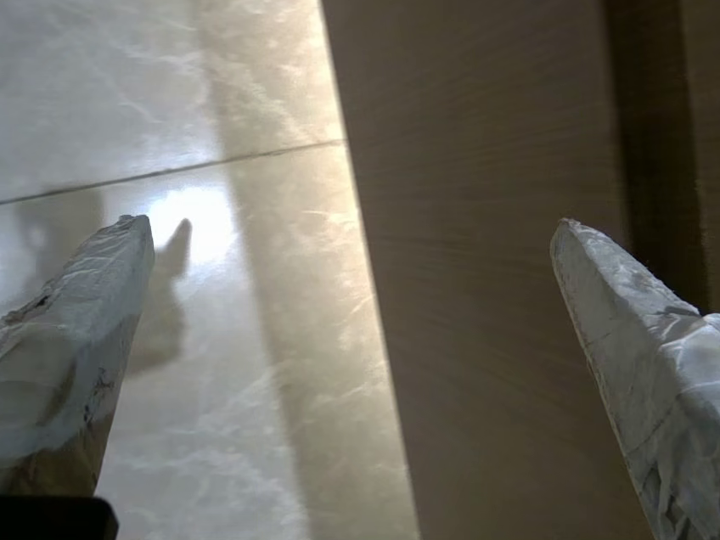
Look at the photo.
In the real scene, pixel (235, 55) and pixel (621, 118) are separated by 477 millimetres, point to point.
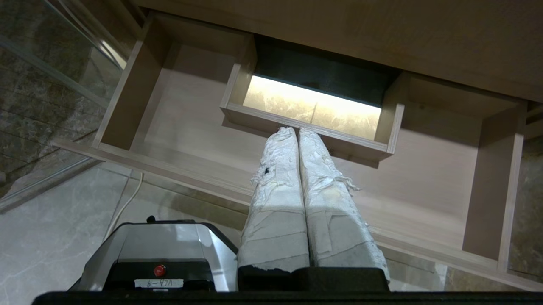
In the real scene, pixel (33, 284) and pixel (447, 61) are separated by 1323 millimetres, point to point.
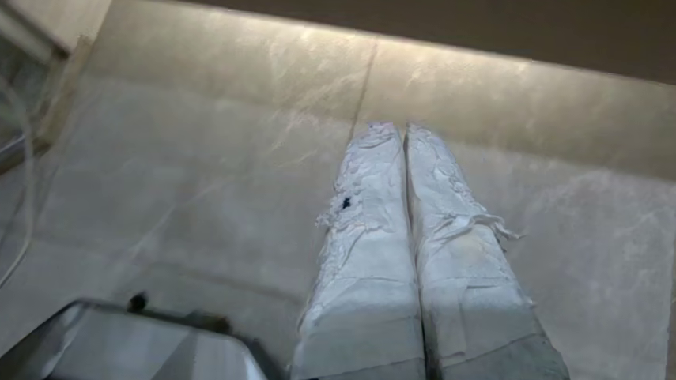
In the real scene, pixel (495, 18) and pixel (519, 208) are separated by 333 millimetres, point to point.
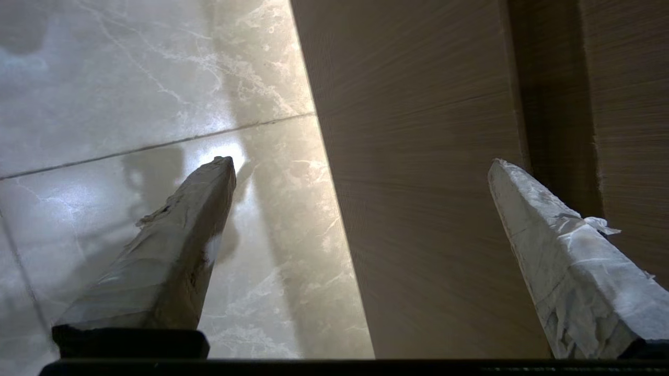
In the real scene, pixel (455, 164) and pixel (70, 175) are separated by 504 millimetres, point to point.
